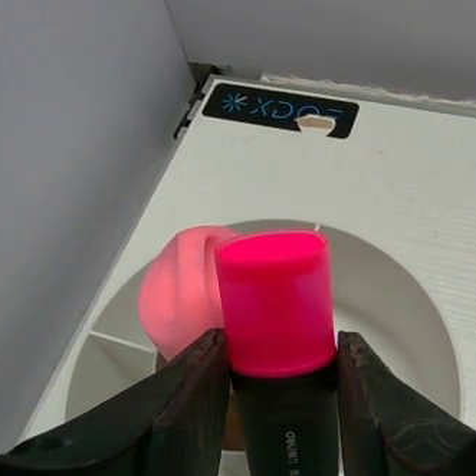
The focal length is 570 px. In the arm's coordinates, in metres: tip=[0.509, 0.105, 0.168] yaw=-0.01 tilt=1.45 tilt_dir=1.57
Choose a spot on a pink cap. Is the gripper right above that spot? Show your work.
Pink cap: pixel (275, 311)
Where the gripper would land: (282, 343)
Offset right in the picture ≈ 0.001 m
Offset up in the picture ≈ -0.003 m
Picture right, in the arm's axes = (cos(yaw), sin(yaw)) = (cos(-0.01), sin(-0.01)) = (1.000, -0.010)
Picture up, in the arm's axes = (-sin(yaw), cos(yaw)) = (0.010, 1.000)
Move = offset right · picture right + offset up · picture up = 0.001 · (1.000, -0.010) + (-0.003) · (0.010, 1.000) = (0.001, -0.003) m
Target = tip + move = (0.509, 0.105) + (0.001, -0.003) = (0.510, 0.102) m
Length of the move = √(0.001² + (-0.003)²) = 0.003 m
Lined up (within 0.02 m)? 0.003 < 0.02, so yes
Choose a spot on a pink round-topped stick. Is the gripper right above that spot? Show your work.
Pink round-topped stick: pixel (181, 289)
Where the gripper would land: (282, 343)
Offset right in the picture ≈ -0.026 m
Offset up in the picture ≈ 0.013 m
Picture right, in the arm's axes = (cos(yaw), sin(yaw)) = (cos(-0.01), sin(-0.01)) = (1.000, -0.010)
Picture up, in the arm's axes = (-sin(yaw), cos(yaw)) = (0.010, 1.000)
Move = offset right · picture right + offset up · picture up = -0.026 · (1.000, -0.010) + 0.013 · (0.010, 1.000) = (-0.026, 0.013) m
Target = tip + move = (0.509, 0.105) + (-0.026, 0.013) = (0.483, 0.118) m
Length of the move = √((-0.026)² + 0.013²) = 0.029 m
Lined up (within 0.02 m)? 0.029 ≥ 0.02, so no
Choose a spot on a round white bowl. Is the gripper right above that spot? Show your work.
Round white bowl: pixel (417, 325)
Where the gripper would land: (282, 343)
Offset right in the picture ≈ 0.047 m
Offset up in the picture ≈ 0.043 m
Picture right, in the arm's axes = (cos(yaw), sin(yaw)) = (cos(-0.01), sin(-0.01)) = (1.000, -0.010)
Picture up, in the arm's axes = (-sin(yaw), cos(yaw)) = (0.010, 1.000)
Move = offset right · picture right + offset up · picture up = 0.047 · (1.000, -0.010) + 0.043 · (0.010, 1.000) = (0.047, 0.043) m
Target = tip + move = (0.509, 0.105) + (0.047, 0.043) = (0.556, 0.148) m
Length of the move = √(0.047² + 0.043²) = 0.064 m
Lined up (within 0.02 m)? 0.064 ≥ 0.02, so no
